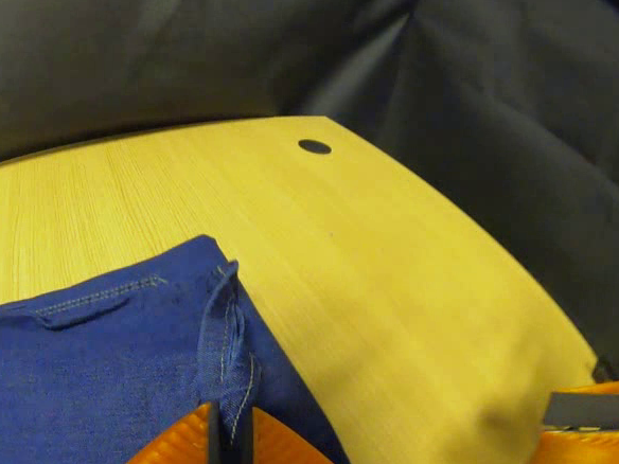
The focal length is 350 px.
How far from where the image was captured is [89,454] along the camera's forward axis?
10.4 centimetres

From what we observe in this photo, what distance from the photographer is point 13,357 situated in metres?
0.124

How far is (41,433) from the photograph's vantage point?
0.101 m

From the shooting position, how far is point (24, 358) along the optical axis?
126 mm

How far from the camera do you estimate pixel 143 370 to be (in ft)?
0.481

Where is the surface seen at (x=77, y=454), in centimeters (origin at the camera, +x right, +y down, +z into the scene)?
(-10.9, 12.2, 10.1)

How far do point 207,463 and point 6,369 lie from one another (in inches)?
5.71

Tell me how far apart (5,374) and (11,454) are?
0.180 ft

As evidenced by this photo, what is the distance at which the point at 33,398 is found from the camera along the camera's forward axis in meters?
0.113

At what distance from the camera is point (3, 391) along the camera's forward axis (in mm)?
108

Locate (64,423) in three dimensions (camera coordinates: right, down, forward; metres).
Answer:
(-0.120, 0.108, 0.111)

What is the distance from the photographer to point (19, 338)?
0.436ft

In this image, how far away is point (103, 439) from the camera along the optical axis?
0.371 ft

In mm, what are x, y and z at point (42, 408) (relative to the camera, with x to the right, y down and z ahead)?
(-135, 101, 112)
